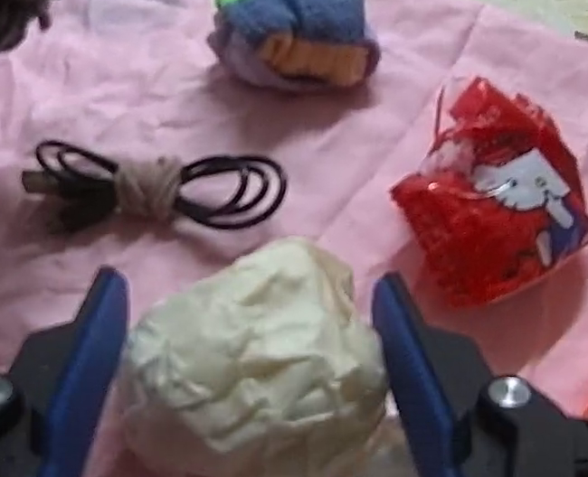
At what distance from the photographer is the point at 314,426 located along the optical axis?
0.098 metres

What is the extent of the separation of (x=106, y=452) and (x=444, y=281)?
9.3 centimetres

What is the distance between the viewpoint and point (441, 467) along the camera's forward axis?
0.075m

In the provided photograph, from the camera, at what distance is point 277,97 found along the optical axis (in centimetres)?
19.5

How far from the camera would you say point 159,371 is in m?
0.101

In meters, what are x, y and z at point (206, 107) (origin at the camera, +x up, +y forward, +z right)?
(0.046, 0.192, -0.031)

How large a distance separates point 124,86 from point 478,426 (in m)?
0.173

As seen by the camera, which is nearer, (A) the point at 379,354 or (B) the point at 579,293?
(A) the point at 379,354

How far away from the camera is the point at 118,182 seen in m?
0.157

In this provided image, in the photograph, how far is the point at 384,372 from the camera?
0.344ft

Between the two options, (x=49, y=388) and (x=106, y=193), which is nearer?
(x=49, y=388)

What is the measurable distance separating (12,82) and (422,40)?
0.170 meters

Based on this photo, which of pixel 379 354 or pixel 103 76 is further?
pixel 103 76

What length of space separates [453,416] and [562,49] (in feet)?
0.622

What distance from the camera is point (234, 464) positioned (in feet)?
0.319

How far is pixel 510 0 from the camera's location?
1622 mm

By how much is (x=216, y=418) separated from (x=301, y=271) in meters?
0.035

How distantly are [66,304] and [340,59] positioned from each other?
119 millimetres

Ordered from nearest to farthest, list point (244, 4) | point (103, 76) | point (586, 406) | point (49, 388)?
1. point (49, 388)
2. point (586, 406)
3. point (244, 4)
4. point (103, 76)

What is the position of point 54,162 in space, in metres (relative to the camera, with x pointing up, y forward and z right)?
(0.024, 0.173, -0.080)

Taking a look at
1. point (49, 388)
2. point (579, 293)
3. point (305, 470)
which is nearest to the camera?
point (49, 388)

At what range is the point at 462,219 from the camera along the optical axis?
13.4 cm

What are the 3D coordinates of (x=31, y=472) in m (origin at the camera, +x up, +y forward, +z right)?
(-0.033, 0.064, -0.034)
